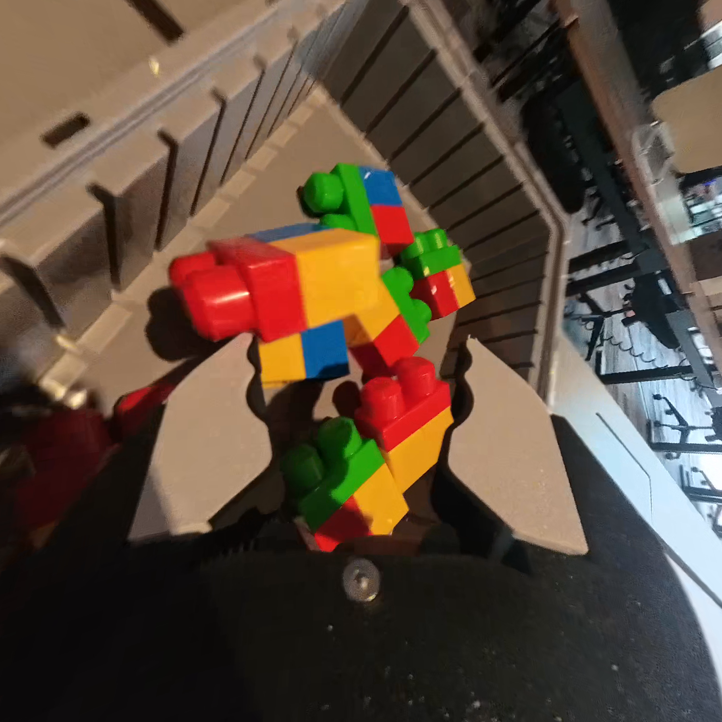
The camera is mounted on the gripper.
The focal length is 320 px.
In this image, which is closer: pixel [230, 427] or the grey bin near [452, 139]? That's pixel [230, 427].
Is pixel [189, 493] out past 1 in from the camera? Yes.
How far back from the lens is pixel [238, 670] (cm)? That's 4 cm.
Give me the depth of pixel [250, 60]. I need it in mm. 133 mm.
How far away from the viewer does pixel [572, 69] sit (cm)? Roughly 114 cm from the viewpoint.
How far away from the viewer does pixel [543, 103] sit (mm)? 1525 mm from the camera.
